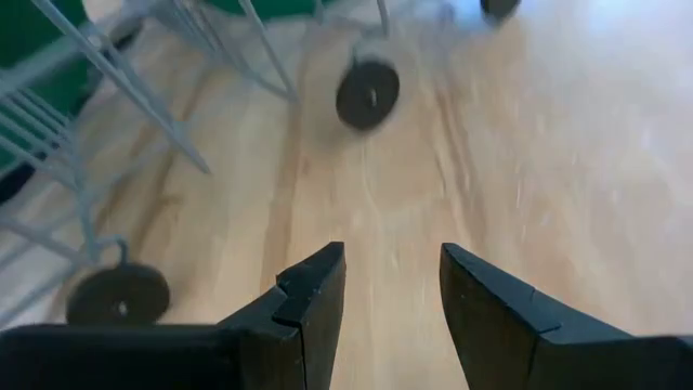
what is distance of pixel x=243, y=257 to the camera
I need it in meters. 0.199 m.
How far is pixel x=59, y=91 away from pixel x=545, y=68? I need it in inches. 21.3 in.
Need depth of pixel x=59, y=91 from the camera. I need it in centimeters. 43.9 cm.
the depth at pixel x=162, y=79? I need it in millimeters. 372 mm.
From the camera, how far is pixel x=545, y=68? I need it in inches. 8.0 in.
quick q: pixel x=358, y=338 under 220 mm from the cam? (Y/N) Y.
